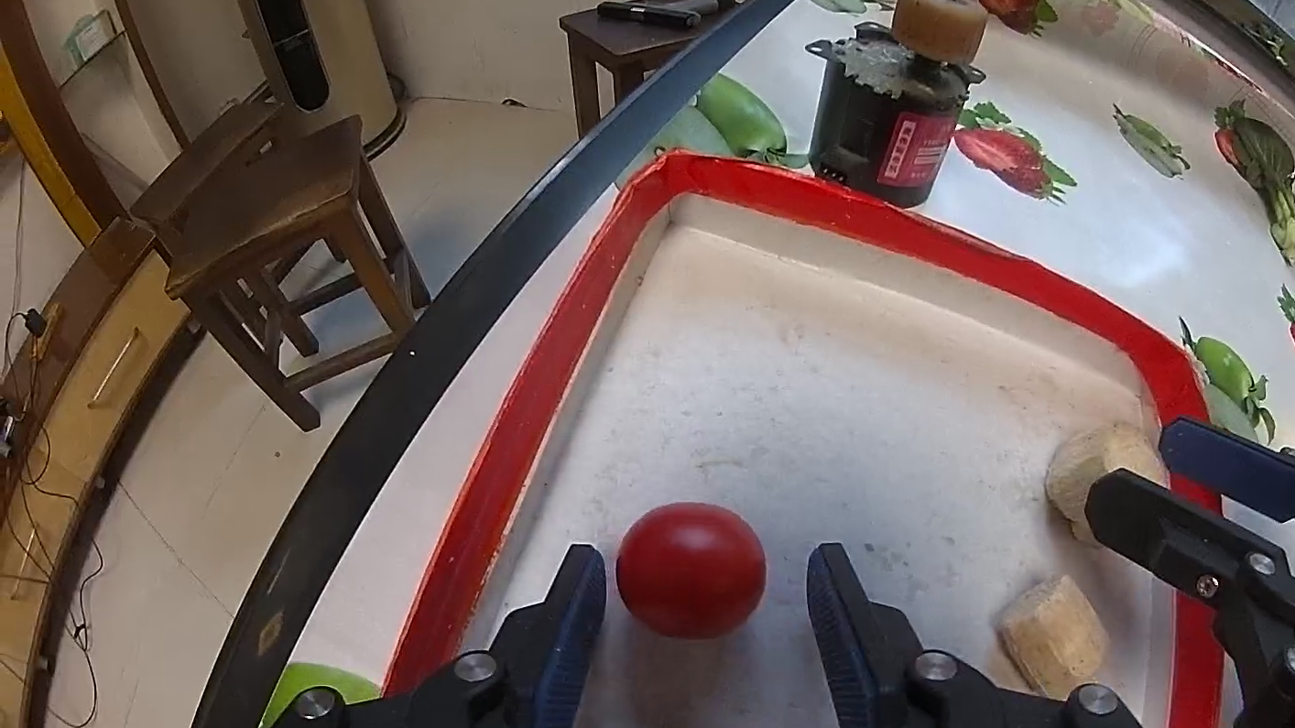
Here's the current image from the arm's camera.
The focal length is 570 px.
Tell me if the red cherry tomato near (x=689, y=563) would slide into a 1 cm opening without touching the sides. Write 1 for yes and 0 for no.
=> 0
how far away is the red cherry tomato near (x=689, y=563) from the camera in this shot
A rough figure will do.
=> about 0.10 m
